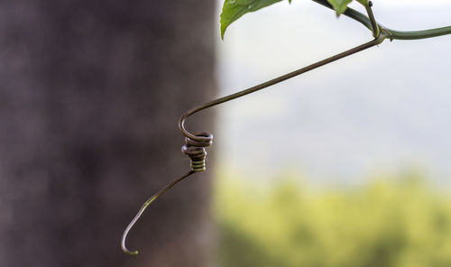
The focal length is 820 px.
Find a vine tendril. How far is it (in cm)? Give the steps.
Pixel: (206, 138)
Edge pixels: (121, 241), (382, 32)
Size in pixels = √((382 − 121)² + (241 − 32)²) = 334 px
Actual size ≈ 9.5 cm
Distance from the camera = focal length × actual size ÷ size in pixels = 820 × 9.5 ÷ 334 = 23.3 cm
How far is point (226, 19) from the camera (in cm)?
21.1
